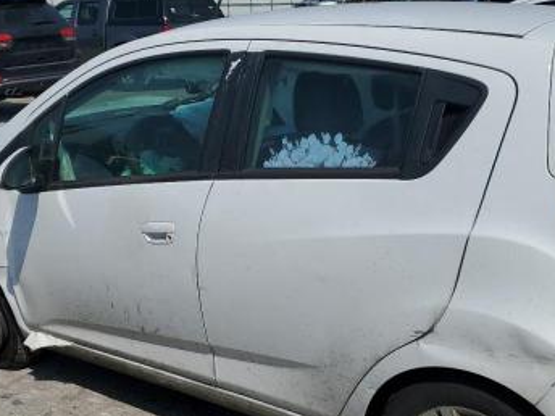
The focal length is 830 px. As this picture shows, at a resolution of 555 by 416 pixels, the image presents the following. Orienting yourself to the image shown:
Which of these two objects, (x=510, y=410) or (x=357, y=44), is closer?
(x=510, y=410)

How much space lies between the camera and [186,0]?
1526 cm

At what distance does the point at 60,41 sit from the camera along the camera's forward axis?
1278 cm

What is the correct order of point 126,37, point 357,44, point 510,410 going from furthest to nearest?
1. point 126,37
2. point 357,44
3. point 510,410

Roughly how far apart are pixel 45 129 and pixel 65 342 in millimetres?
964

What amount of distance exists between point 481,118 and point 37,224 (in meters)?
2.07

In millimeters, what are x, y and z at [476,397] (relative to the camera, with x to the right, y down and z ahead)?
(573, 545, 2346)

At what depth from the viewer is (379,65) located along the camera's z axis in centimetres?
265

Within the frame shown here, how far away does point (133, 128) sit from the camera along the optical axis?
346cm

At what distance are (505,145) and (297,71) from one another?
2.75 feet

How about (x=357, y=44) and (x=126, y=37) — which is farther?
(x=126, y=37)

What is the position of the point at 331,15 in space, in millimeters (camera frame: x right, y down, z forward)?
(198, -704, 3058)

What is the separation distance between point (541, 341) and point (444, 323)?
284mm

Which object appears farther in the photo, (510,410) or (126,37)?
(126,37)

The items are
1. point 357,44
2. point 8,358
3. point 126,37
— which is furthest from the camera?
point 126,37

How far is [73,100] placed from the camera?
3.56 metres

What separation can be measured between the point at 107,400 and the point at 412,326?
195 centimetres

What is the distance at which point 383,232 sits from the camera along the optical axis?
251 cm

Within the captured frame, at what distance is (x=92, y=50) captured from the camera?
16.0m

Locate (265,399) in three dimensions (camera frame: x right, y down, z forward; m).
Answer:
(-0.04, 0.69, 2.96)

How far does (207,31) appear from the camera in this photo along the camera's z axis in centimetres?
318

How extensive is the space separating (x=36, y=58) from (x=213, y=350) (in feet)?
34.2

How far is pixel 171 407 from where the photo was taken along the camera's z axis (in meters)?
3.79
